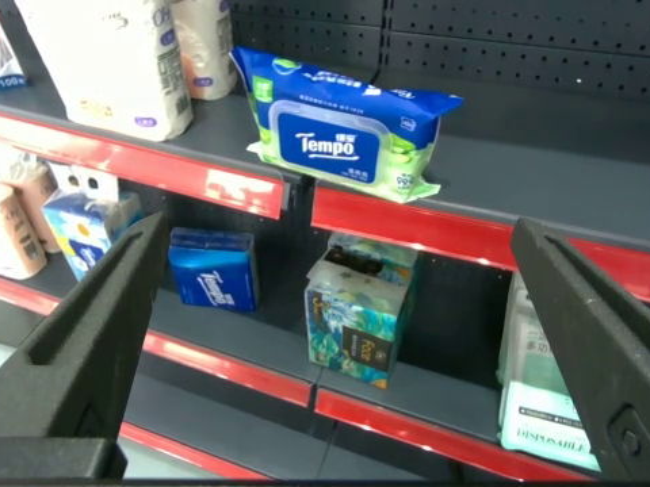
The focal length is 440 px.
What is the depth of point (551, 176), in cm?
41.8
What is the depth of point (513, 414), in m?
0.589
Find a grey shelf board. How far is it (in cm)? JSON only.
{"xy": [618, 168], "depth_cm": 42.8}
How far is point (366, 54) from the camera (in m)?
0.584
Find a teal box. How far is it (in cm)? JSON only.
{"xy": [88, 222], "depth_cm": 64.4}
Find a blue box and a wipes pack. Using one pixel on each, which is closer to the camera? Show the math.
Blue box: at (211, 256), depth ≈ 66.6 cm
Wipes pack: at (347, 130), depth ≈ 35.9 cm
Comparison: 35.9 < 66.6
Closer to the camera: wipes pack
